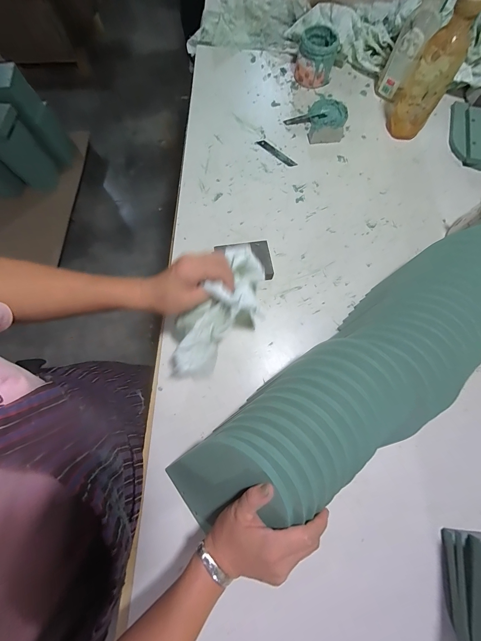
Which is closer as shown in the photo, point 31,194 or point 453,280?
point 453,280

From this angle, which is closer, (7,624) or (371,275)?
(7,624)

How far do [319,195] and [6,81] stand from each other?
4.873 feet

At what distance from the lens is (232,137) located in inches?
22.81

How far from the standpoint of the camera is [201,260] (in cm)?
33.7

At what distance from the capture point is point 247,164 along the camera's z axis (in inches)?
22.13

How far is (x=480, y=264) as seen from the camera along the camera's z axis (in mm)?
360

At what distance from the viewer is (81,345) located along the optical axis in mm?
1293

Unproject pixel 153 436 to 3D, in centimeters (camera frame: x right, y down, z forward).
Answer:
(-13.6, 18.1, 41.0)

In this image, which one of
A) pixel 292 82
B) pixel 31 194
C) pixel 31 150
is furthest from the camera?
pixel 31 194

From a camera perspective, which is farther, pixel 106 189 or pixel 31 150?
pixel 106 189

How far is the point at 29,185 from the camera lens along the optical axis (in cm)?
151.3

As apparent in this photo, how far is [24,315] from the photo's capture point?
0.32 metres

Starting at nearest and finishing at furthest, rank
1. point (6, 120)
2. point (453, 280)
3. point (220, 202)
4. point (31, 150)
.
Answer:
point (453, 280) < point (220, 202) < point (6, 120) < point (31, 150)

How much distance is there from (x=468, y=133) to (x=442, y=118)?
0.245 ft

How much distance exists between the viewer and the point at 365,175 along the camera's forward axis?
560 mm

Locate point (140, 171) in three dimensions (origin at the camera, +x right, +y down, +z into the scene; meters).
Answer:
(-0.620, -0.926, 1.635)

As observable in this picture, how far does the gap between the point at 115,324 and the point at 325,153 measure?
3.850 feet

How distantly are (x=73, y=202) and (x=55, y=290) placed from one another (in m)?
1.54

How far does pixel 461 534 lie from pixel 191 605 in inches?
14.40

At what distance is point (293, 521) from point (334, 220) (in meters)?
0.50

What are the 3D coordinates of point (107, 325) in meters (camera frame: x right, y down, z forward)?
(-0.664, 0.024, 1.311)

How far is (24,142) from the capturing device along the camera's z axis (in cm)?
126.3
